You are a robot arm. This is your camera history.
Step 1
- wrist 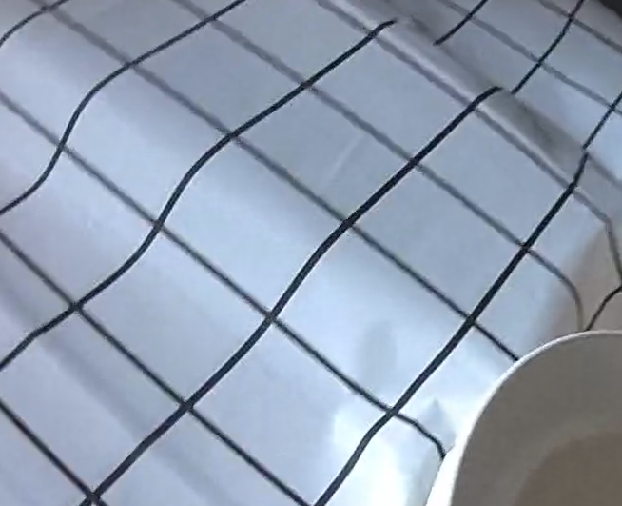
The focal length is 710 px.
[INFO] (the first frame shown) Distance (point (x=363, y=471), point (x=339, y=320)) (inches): 1.8
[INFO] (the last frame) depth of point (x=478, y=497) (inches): 6.2
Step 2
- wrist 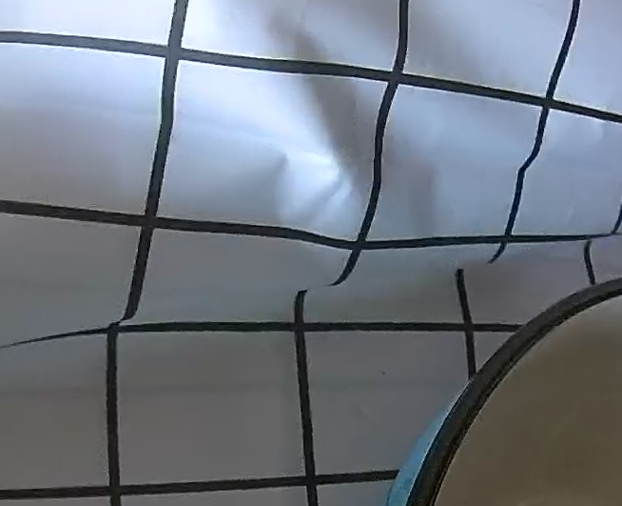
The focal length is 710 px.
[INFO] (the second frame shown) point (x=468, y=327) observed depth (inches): 8.0
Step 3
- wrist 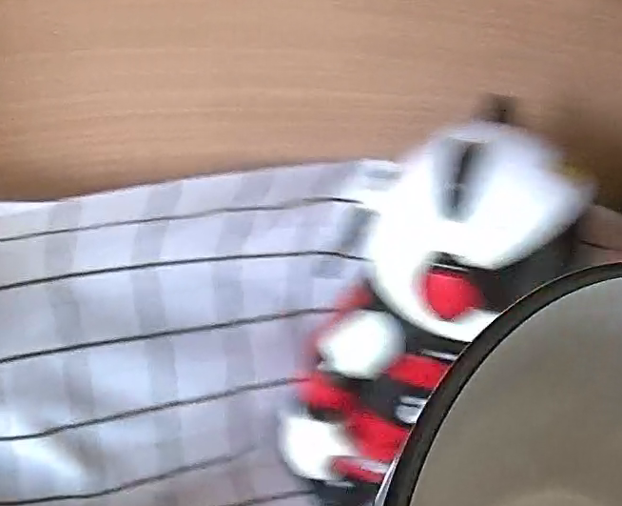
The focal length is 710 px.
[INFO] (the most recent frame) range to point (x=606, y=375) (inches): 6.0
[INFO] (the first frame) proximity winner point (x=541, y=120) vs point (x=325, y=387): point (x=325, y=387)
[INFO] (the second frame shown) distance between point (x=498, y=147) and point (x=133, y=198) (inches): 3.7
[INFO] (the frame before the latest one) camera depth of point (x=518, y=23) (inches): 6.7
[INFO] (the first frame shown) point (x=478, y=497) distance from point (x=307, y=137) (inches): 5.4
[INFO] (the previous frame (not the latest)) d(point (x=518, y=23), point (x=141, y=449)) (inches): 5.5
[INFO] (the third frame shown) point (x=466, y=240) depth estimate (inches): 10.6
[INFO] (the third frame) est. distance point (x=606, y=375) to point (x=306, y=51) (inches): 8.6
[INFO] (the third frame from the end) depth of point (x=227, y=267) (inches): 9.0
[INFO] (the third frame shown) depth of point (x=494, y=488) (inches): 6.0
